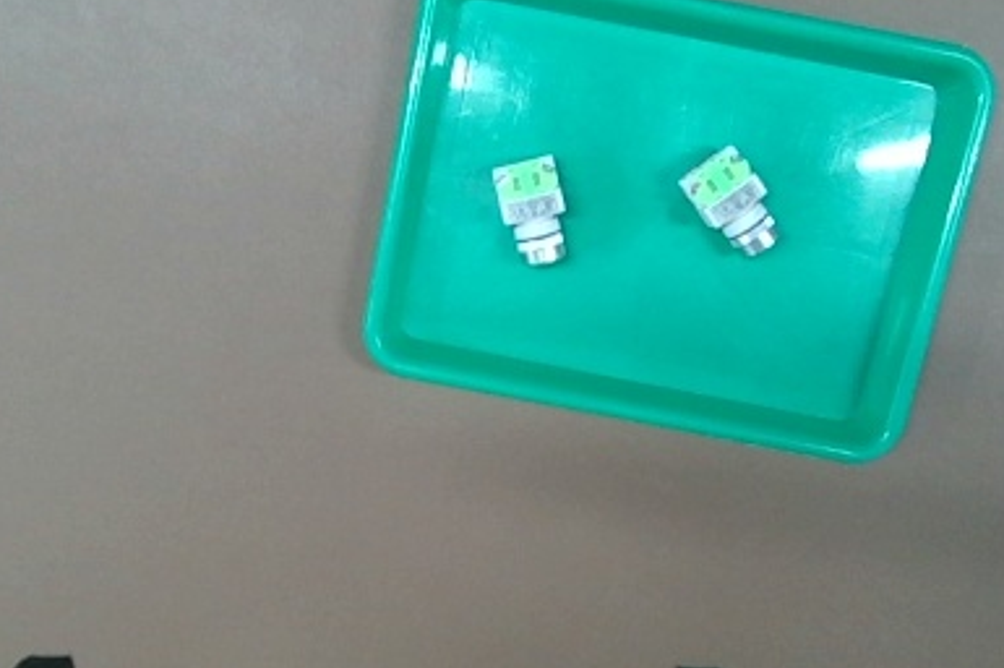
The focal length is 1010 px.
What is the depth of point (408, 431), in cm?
65.8
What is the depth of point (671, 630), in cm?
67.6
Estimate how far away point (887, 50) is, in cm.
58.2
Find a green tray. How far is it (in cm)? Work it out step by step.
Location: (786, 348)
Edges: (398, 158), (947, 261)
Span in pixels = √((947 − 398)² + (261 − 158)²) = 559 px
True span ≈ 33.3 cm
Depth = focal length × true span / span in pixels = 1010 × 33.3 / 559 = 60.2 cm
